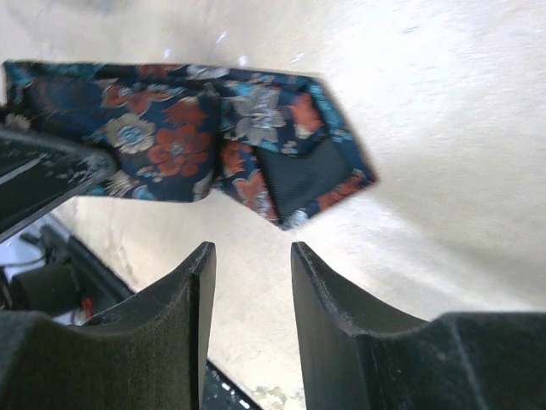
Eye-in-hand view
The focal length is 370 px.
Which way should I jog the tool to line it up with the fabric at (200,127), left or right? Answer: left
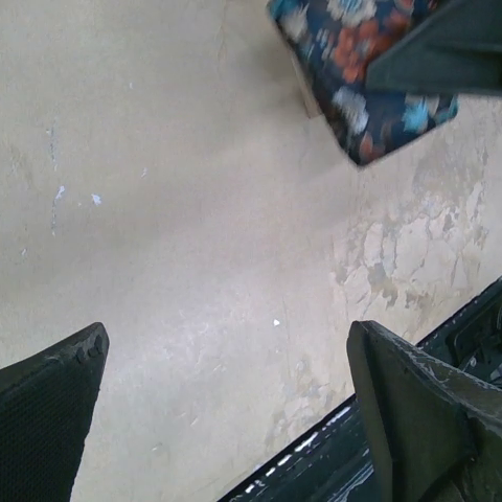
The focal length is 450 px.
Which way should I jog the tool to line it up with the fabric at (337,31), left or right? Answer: right
